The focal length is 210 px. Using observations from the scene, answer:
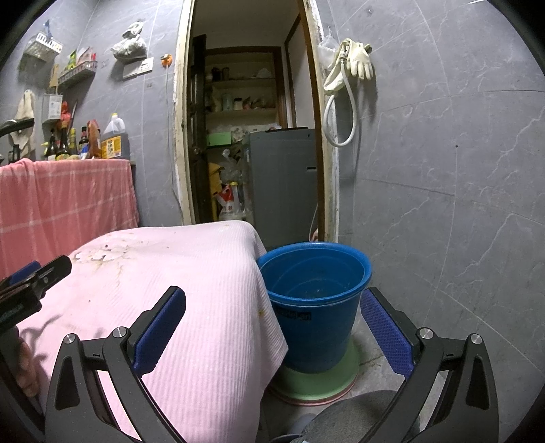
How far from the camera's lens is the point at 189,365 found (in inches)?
5.53

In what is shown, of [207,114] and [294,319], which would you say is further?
[207,114]

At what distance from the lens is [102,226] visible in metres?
0.528

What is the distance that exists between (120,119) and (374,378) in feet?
4.785

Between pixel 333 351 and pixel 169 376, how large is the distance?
413mm

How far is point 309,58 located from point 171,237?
45.59 inches

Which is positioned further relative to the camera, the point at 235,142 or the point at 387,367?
the point at 235,142

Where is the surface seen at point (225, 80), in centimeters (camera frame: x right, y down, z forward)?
(-48.0, -156.3, 179.6)

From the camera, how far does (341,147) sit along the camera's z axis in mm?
855

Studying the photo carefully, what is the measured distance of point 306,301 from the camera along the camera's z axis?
0.334 meters

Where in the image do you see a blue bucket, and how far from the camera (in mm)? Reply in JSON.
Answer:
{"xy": [315, 300], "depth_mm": 332}

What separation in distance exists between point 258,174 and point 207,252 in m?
1.007

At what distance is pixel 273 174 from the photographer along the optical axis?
50.73 inches

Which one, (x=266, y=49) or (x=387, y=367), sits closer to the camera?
(x=387, y=367)

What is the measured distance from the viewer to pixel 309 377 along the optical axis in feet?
1.485

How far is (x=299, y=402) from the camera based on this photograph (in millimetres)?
451

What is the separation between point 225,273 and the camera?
0.267 meters

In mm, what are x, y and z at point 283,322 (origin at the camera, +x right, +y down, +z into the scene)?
(26, 192, 390)
